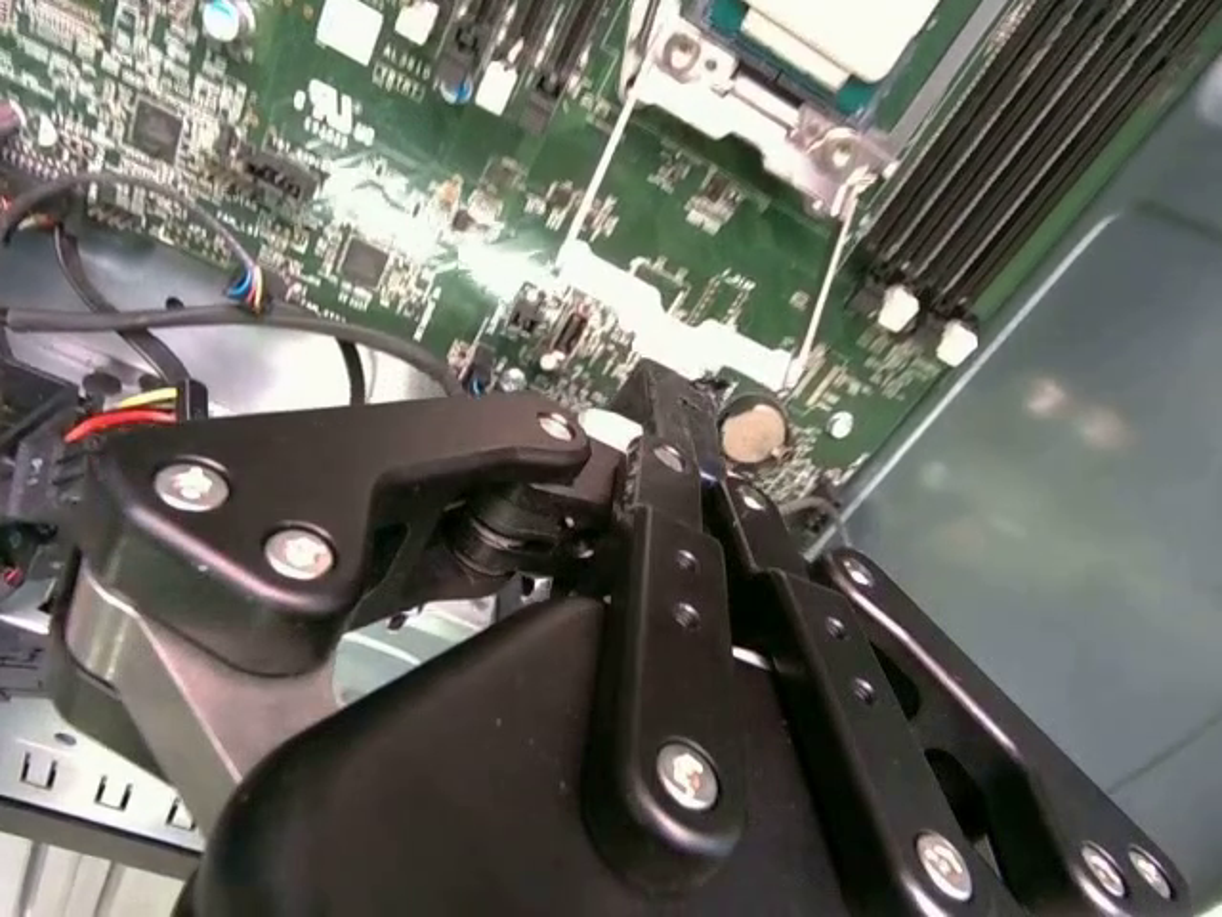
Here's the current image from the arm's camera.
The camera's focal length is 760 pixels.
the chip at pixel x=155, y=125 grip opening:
0.01 m
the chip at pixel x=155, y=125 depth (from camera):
0.19 m
